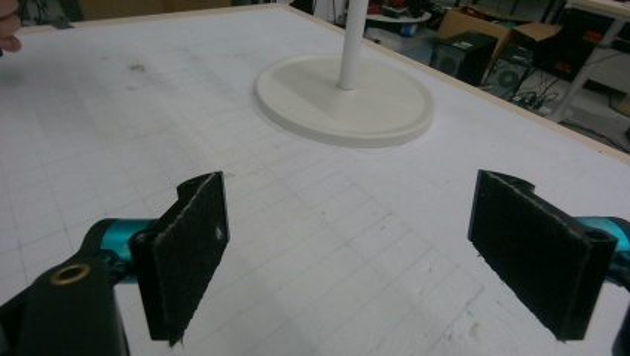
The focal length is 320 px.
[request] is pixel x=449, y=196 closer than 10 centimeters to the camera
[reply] No.
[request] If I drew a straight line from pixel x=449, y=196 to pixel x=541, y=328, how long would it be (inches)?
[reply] 4.3 inches.
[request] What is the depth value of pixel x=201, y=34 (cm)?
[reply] 50.3 centimeters.
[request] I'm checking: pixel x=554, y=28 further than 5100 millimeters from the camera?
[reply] No.
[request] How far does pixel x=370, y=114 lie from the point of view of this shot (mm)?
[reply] 333 millimeters.
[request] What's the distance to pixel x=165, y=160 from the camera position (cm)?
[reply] 26.8 centimeters.
